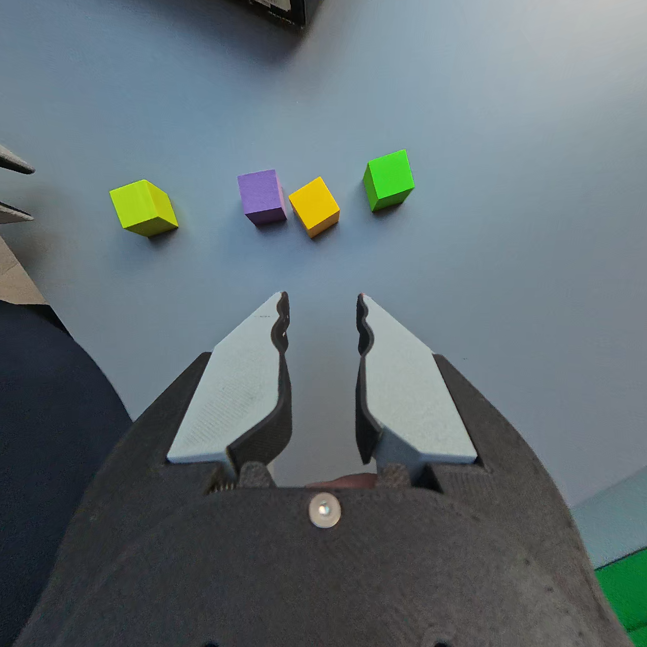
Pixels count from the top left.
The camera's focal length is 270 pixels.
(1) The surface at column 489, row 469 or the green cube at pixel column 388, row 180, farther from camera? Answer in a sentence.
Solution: Between the surface at column 489, row 469 and the green cube at pixel column 388, row 180, the more distant from the lens is the green cube at pixel column 388, row 180.
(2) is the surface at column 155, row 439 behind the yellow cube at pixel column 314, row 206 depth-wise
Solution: No.
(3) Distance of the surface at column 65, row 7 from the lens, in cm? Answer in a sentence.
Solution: The estimated depth of the surface at column 65, row 7 from the camera is 19.4 cm.
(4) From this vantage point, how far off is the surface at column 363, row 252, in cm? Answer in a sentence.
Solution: Relative to the camera, the surface at column 363, row 252 sits at a depth of 20.4 cm.
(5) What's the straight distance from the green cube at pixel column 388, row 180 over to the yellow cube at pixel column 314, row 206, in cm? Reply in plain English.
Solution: Straight-line distance, the green cube at pixel column 388, row 180 to the yellow cube at pixel column 314, row 206: 5.1 cm.
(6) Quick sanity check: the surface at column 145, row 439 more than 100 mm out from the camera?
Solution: No.
